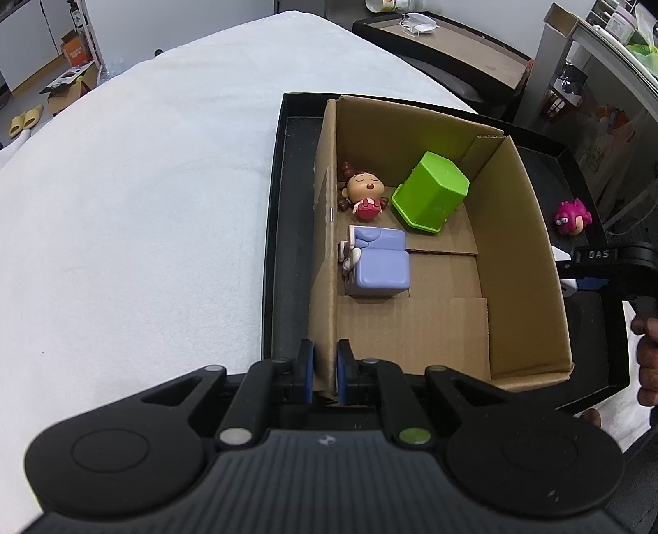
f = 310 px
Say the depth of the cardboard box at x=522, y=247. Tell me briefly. The cardboard box at x=522, y=247 sits 0.184 meters from the camera.
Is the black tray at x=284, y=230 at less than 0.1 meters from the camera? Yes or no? No.
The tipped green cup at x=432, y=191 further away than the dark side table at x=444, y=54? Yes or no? No.
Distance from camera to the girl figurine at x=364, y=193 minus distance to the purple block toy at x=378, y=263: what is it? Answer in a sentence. The depth gap between the purple block toy at x=378, y=263 and the farther girl figurine at x=364, y=193 is 0.036 meters.
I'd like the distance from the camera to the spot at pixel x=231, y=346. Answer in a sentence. In this image, the depth of the spot at pixel x=231, y=346 is roughly 0.207 meters.
